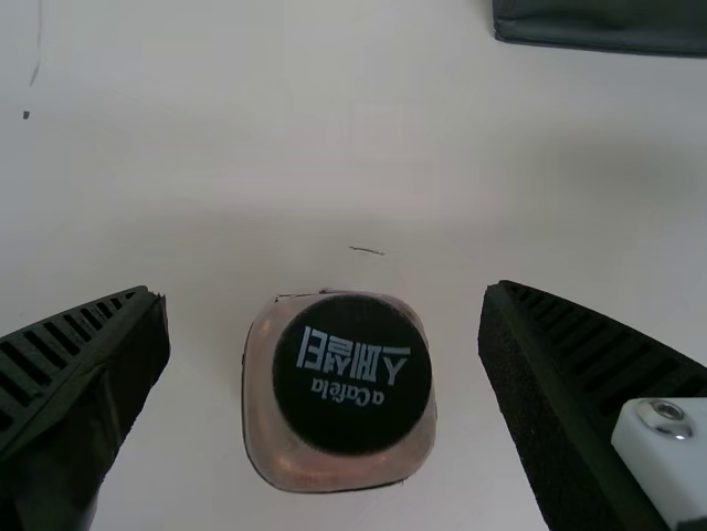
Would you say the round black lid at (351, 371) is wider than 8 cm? No.
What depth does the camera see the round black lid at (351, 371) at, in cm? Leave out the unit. 10.0
